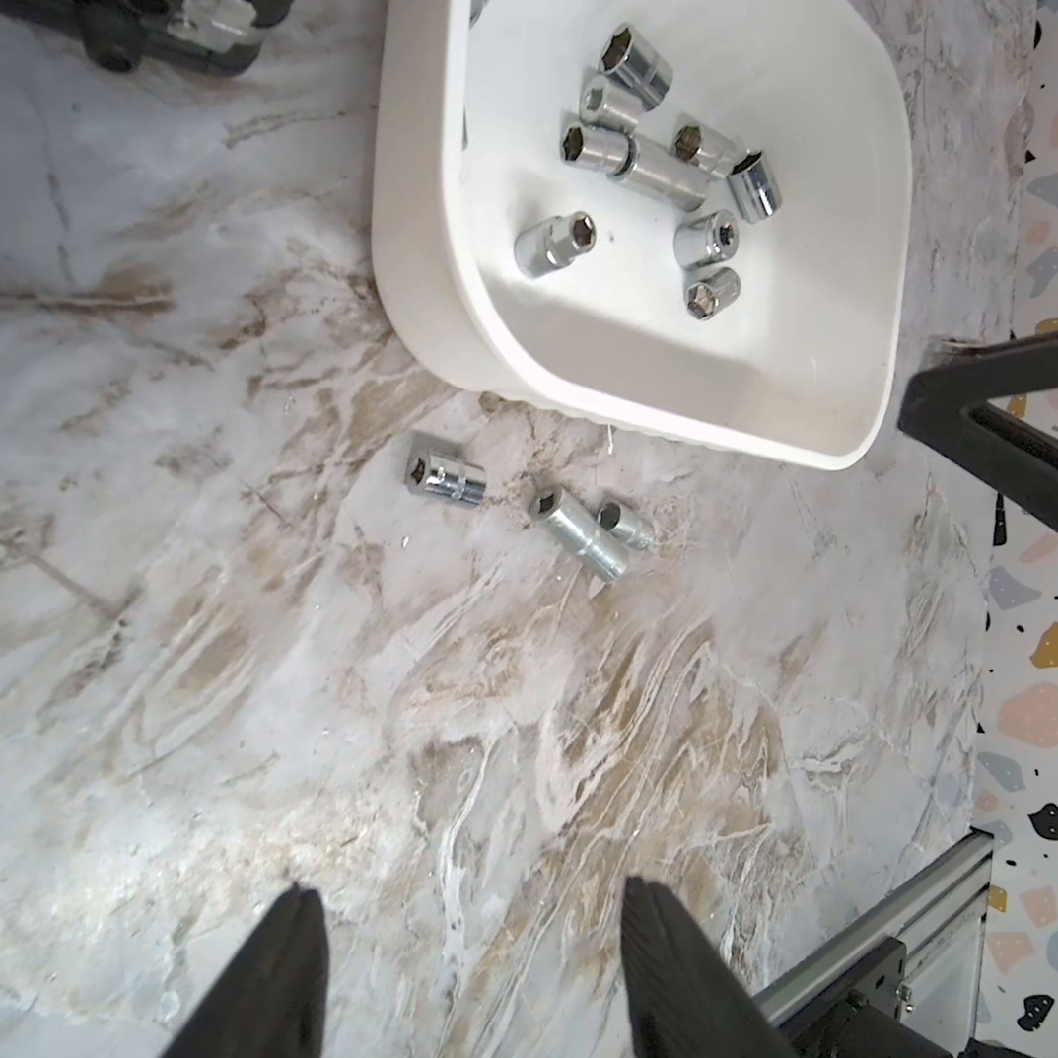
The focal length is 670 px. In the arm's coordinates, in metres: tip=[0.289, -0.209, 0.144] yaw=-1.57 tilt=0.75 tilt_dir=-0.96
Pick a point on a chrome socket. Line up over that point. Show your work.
Chrome socket: pixel (558, 238)
Spot straight below the gripper: (214, 701)
Gap right in the picture ≈ 0.111 m
Gap up in the picture ≈ 0.140 m
Picture right, in the arm's axes = (cos(yaw), sin(yaw)) = (cos(-1.57), sin(-1.57)) = (0.001, -1.000)
Picture up, in the arm's axes = (-sin(yaw), cos(yaw)) = (1.000, 0.001)
Move = gap right · picture right + gap up · picture up = 0.111 · (0.001, -1.000) + 0.140 · (1.000, 0.001) = (0.140, -0.111) m
Goal = tip + move = (0.289, -0.209) + (0.140, -0.111) = (0.429, -0.320) m
Length of the move = √(0.140² + (-0.111)²) = 0.179 m
Already lined up (within 0.02 m)? 0.179 ≥ 0.02, so no
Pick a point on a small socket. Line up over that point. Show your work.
Small socket: pixel (440, 476)
Spot straight below the gripper: (214, 701)
Gap right in the picture ≈ 0.071 m
Gap up in the picture ≈ 0.062 m
Picture right, in the arm's axes = (cos(yaw), sin(yaw)) = (cos(-1.57), sin(-1.57)) = (0.001, -1.000)
Picture up, in the arm's axes = (-sin(yaw), cos(yaw)) = (1.000, 0.001)
Move = gap right · picture right + gap up · picture up = 0.071 · (0.001, -1.000) + 0.062 · (1.000, 0.001) = (0.062, -0.071) m
Goal = tip + move = (0.289, -0.209) + (0.062, -0.071) = (0.351, -0.280) m
Length of the move = √(0.062² + (-0.071)²) = 0.094 m
Already lined up (within 0.02 m)? 0.094 ≥ 0.02, so no
